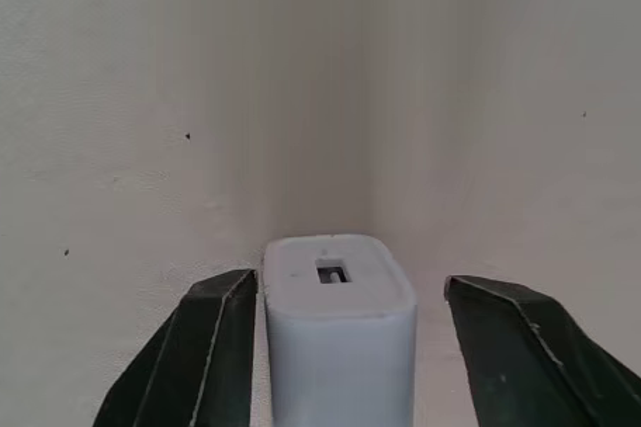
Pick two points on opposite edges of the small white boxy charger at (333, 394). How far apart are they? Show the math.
Real size: about 2.3 cm
Edges: (273, 398), (412, 390)
Size in pixels = sqrt((412 - 273)^2 + (398 - 390)^2) = 139 px
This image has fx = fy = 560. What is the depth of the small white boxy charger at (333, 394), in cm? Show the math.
Depth = focal length * real size / size in pixels = 560 * 2.3 / 139 = 9.3 cm
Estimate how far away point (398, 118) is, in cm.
11.5
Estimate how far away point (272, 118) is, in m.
0.112
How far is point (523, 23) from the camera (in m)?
0.112
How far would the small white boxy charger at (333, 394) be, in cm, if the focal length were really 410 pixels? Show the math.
Depth = focal length * real size / size in pixels = 410 * 2.3 / 139 = 6.8 cm
